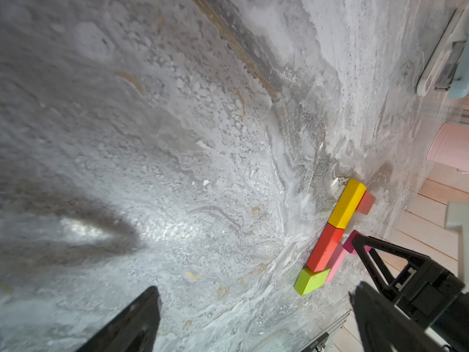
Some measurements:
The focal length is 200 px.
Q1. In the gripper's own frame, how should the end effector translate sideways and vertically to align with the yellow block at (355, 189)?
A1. Right by 118 millimeters, down by 29 millimeters.

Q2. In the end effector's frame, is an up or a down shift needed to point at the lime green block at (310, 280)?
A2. Down.

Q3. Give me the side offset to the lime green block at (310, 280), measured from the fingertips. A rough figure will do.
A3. Right by 68 millimeters.

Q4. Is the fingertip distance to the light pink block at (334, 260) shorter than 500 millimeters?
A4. Yes.

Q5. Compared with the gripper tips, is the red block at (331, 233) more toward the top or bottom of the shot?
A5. Top.

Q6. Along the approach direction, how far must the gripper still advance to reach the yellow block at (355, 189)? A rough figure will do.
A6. About 144 millimeters.

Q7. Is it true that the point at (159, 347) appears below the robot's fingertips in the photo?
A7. Yes.

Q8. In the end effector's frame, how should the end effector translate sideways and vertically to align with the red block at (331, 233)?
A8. Right by 93 millimeters, down by 79 millimeters.

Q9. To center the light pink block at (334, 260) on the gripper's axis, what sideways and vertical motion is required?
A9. Right by 113 millimeters, down by 143 millimeters.

